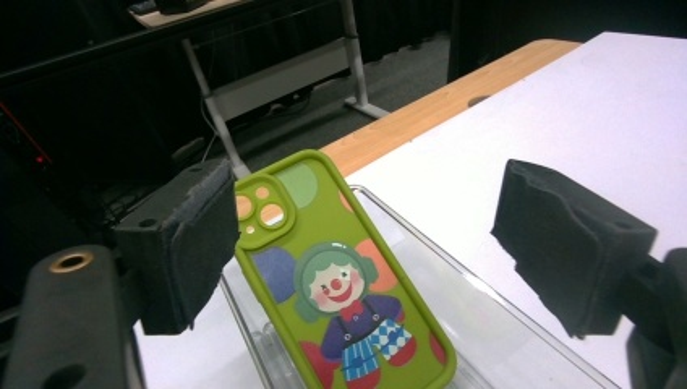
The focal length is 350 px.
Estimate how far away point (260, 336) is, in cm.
23.4
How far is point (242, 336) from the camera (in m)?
0.237
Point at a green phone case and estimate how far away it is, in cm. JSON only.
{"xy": [362, 333], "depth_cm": 18.2}
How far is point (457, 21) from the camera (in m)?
1.340
